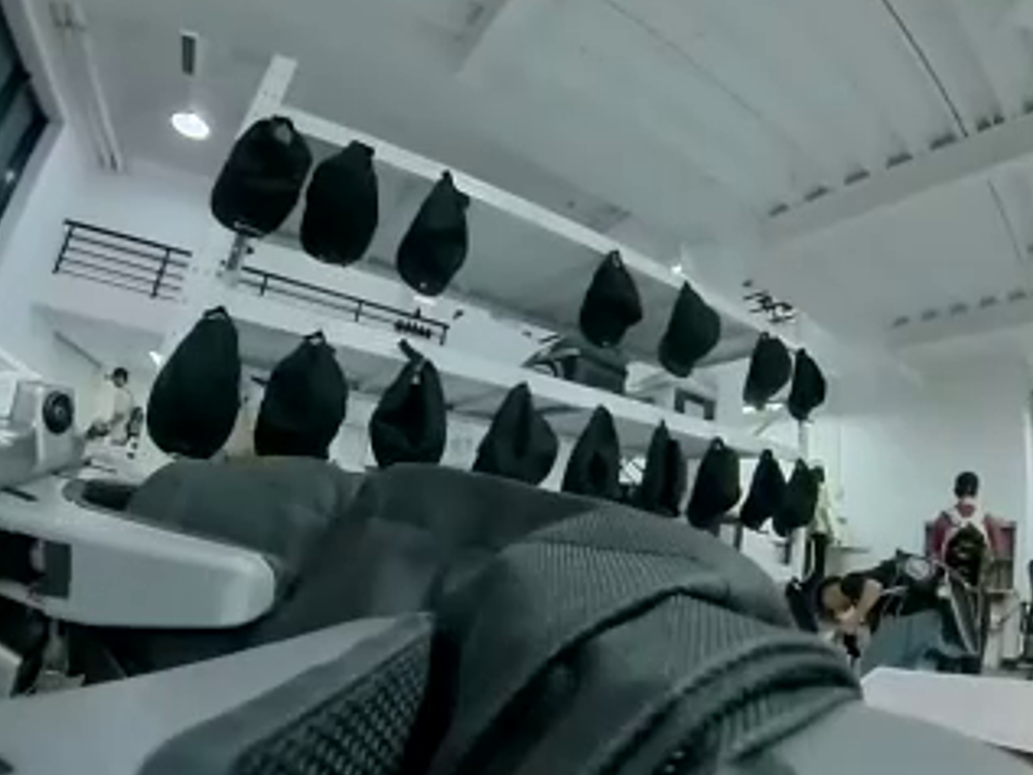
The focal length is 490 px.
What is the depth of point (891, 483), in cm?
389.2
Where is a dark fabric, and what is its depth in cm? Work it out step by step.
Location: (340, 216)
Edge pixels: (338, 151), (338, 265)
Span in pixels = 265 - 151 = 114 px
Real span ≈ 22.7 cm
Distance = focal length × real span / span in pixels = 490 × 22.7 / 114 = 97.6 cm
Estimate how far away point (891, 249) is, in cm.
255.4
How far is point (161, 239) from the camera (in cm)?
560.2
